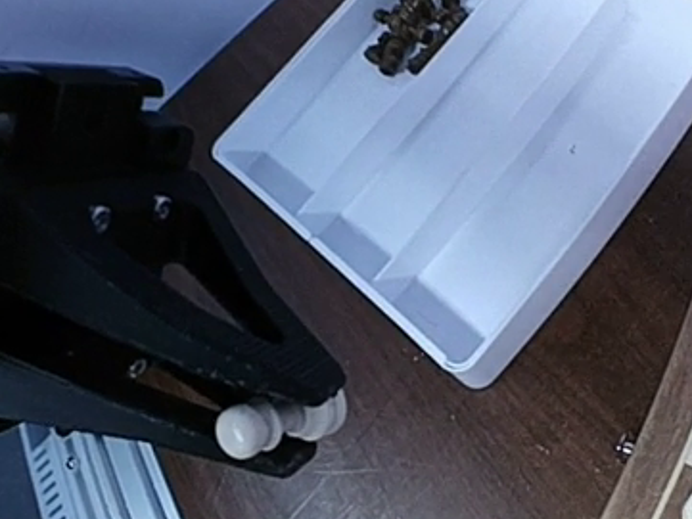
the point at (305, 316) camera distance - 0.430 m.
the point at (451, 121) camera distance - 0.438 m.
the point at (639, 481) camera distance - 0.272 m.
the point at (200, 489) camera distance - 0.408 m.
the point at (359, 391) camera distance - 0.388 m.
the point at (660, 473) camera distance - 0.269 m.
